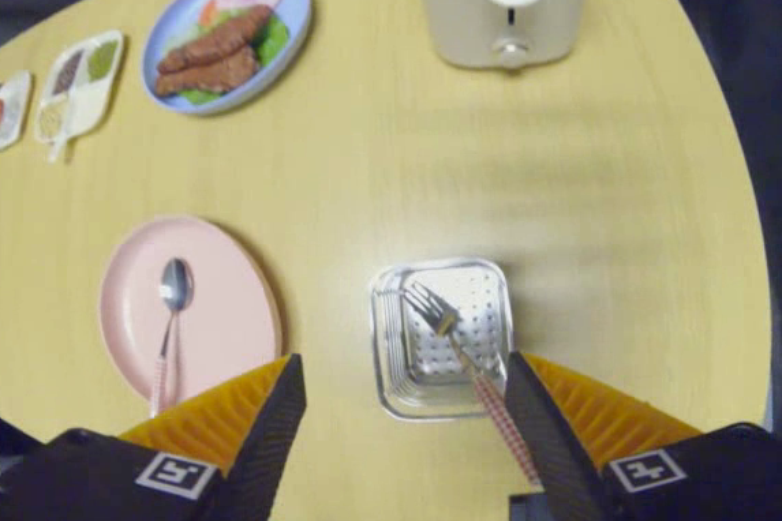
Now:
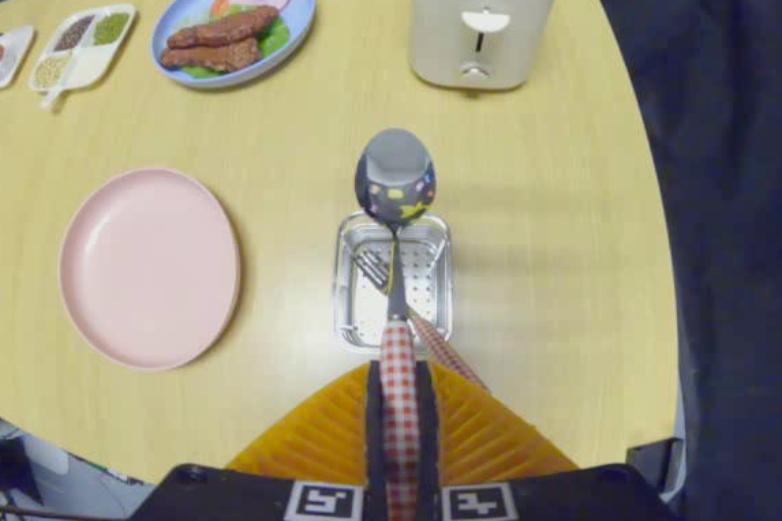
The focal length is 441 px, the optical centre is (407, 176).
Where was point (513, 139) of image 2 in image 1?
[572, 124]
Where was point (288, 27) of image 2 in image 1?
[286, 26]
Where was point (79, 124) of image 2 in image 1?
[91, 172]
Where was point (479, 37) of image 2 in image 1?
[510, 11]
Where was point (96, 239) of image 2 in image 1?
[129, 299]
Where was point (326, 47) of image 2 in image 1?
[333, 42]
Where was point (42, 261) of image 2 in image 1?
[85, 319]
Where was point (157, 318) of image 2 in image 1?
[208, 372]
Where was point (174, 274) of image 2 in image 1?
[215, 325]
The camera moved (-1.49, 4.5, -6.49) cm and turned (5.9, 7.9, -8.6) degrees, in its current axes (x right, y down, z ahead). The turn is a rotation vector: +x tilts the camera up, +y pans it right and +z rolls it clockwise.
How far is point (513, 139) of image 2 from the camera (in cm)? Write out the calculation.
In image 1: (572, 124)
Lens distortion: too large to triangulate
Depth by eye ~ 42.0 cm
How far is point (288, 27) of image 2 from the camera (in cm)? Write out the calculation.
In image 1: (286, 26)
Lens distortion: too large to triangulate
Depth by eye ~ 46.9 cm
